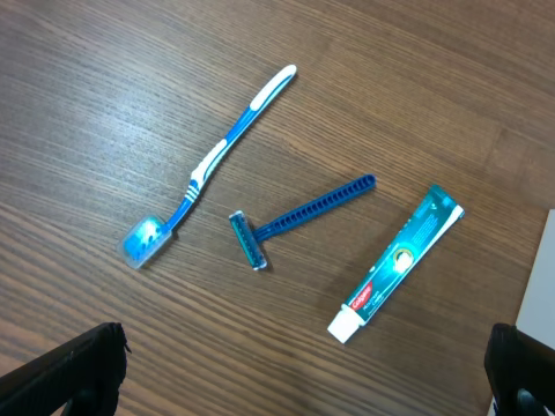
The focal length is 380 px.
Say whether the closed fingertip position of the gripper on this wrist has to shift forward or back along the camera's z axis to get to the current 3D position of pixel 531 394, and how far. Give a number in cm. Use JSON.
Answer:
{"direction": "back", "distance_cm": 2.1}

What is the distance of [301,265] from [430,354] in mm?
126

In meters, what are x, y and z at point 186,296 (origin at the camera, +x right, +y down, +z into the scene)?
(-0.065, 0.064, 0.278)

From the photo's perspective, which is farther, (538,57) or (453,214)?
(538,57)

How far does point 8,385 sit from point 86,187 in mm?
236

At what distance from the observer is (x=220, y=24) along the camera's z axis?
0.30 m

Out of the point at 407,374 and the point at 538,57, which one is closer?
the point at 407,374

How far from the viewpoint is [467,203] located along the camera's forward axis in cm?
29.8

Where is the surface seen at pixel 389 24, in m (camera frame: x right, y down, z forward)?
(0.093, -0.153, 0.306)

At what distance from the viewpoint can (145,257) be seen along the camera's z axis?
269 millimetres

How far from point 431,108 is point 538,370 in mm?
271

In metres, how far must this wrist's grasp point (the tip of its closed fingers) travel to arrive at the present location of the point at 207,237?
0.20

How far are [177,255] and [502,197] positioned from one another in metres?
0.27

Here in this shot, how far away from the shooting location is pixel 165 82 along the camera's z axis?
0.950 feet

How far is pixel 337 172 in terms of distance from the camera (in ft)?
0.96

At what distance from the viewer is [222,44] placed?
0.968 ft

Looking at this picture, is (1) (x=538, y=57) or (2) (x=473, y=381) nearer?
(2) (x=473, y=381)

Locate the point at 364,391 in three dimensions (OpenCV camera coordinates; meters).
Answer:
(0.067, 0.140, 0.281)

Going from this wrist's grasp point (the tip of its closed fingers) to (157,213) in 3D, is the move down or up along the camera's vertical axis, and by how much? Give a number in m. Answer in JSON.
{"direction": "up", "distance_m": 0.030}

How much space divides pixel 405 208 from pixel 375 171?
0.126 feet

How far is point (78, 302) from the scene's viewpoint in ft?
0.90

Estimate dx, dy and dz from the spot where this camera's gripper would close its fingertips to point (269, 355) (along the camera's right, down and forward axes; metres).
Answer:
(-0.012, 0.075, 0.184)

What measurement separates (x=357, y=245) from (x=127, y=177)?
0.586ft

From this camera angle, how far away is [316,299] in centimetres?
28.4

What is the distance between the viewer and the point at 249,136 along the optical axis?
0.29m
